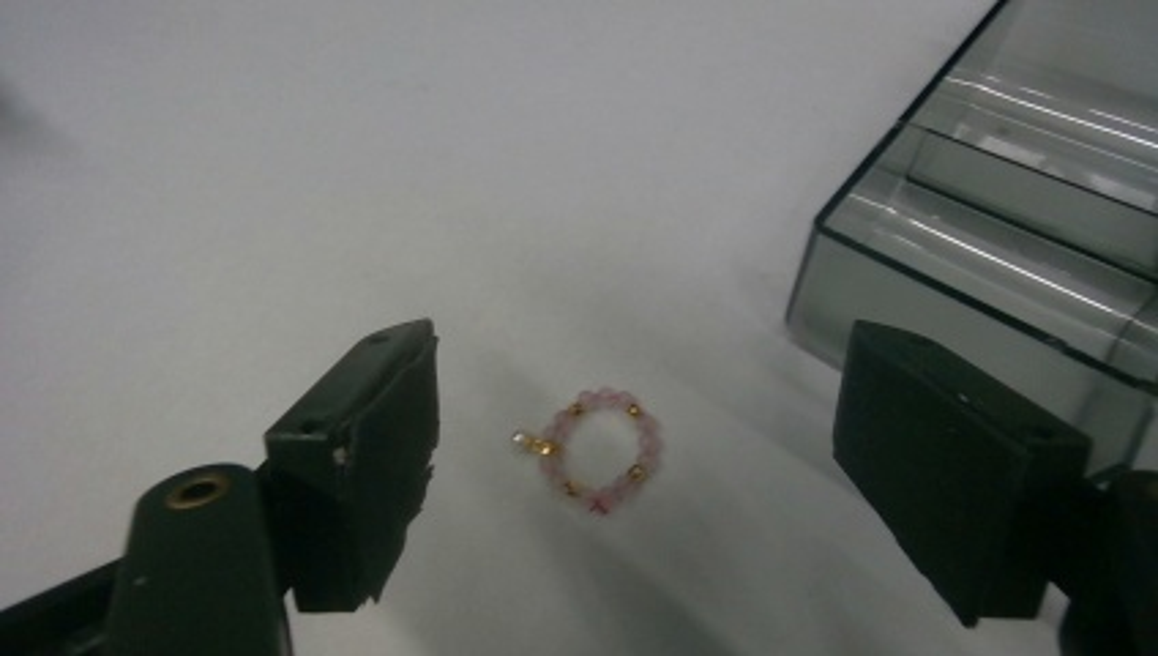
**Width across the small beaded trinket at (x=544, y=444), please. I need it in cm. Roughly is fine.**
~3 centimeters.

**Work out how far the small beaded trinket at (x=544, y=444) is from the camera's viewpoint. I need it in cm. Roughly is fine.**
~14 centimeters.

